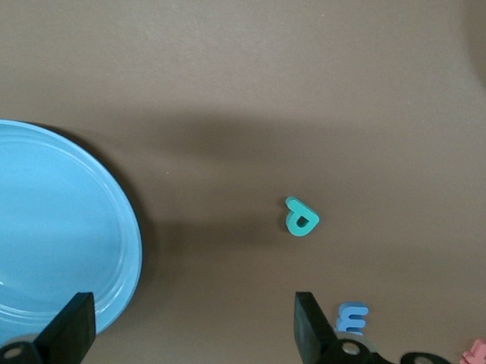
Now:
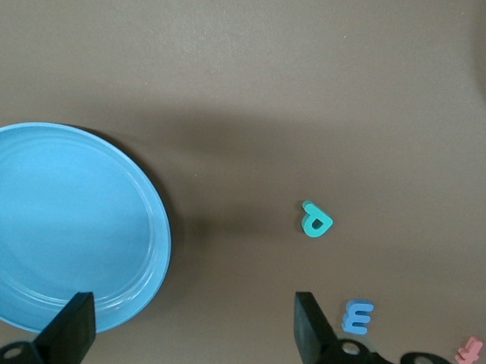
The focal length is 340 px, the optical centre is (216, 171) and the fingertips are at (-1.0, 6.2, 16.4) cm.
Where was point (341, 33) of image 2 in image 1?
[331, 27]
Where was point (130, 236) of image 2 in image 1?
[99, 243]
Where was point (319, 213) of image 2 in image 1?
[304, 210]
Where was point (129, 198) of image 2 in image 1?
[97, 201]
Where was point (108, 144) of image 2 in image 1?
[71, 143]
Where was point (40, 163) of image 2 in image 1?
[0, 164]
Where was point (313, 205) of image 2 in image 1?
[297, 202]
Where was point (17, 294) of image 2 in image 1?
out of view
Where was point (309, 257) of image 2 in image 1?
[295, 257]
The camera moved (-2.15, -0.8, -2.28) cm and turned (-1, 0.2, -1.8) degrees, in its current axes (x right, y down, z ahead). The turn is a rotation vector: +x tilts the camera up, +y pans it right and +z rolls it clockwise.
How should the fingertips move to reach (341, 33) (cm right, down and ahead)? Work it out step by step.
Same point in image 1: (331, 27)
Lens distortion: small
With the camera's turn undone = (331, 27) rotated by (1, -0.2, 1.8) degrees = (335, 24)
Parallax in y = 24 - 33 = -9 px, too small to triangulate
Depth by eye: about 26.7 cm
Right of the camera = (x - centre x) * depth / focal length = (341 - 216) * 26.7 / 340 = 9.8 cm
Down from the camera = (y - centre y) * depth / focal length = (33 - 171) * 26.7 / 340 = -10.8 cm
Offset = (right, down, depth) - fingertips = (9.8, -10.8, 26.7) - (-1.0, 6.2, 16.4) = (10.8, -17.0, 10.3) cm
Between the fingers? no
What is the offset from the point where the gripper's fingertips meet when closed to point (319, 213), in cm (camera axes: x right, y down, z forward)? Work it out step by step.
Same point in image 1: (304, 210)
Lens distortion: small
With the camera's turn undone = (304, 210) rotated by (1, -0.2, 1.8) degrees = (301, 207)
Parallax in x = 301 - 319 = -18 px
Pixels from centre = 301 - 216 = 85 px
Depth = (focal length * move right - pixels from centre * move ahead) / parallax = (340 * (-2.15) - 85 * (-2.28)) / (-18) = (-731 - (-193.8)) / (-18) = -537.2 / (-18) = 29.8 cm
Right of the camera = (x - centre x) * depth / focal length = (319 - 216) * 29.8 / 340 = 9.0 cm
Down from the camera = (y - centre y) * depth / focal length = (213 - 171) * 29.8 / 340 = 3.7 cm
Offset = (right, down, depth) - fingertips = (9.0, 3.7, 29.8) - (-1.0, 6.2, 16.4) = (10.0, -2.5, 13.4) cm
Between the fingers? no
